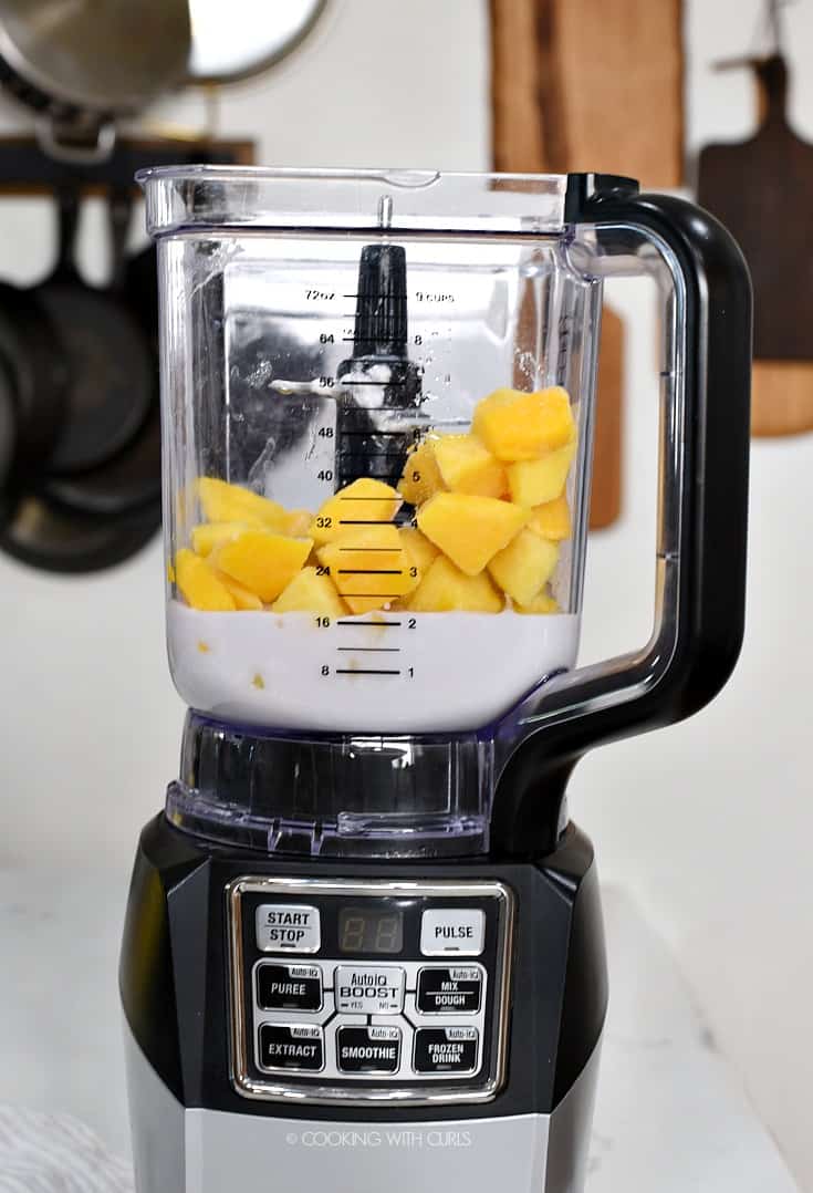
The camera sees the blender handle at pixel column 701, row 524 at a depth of 27.0 inches.
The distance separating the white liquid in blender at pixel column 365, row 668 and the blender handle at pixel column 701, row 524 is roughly 5.2 inches.
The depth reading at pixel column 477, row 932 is 28.0 inches.
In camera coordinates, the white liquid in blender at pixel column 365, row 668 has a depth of 28.7 inches.
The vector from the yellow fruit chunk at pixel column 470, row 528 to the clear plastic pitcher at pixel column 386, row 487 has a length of 1.5 inches.
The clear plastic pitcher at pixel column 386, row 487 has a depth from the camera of 28.6 inches.
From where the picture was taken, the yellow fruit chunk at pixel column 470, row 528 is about 27.9 inches away.
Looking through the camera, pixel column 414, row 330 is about 28.8 inches away.
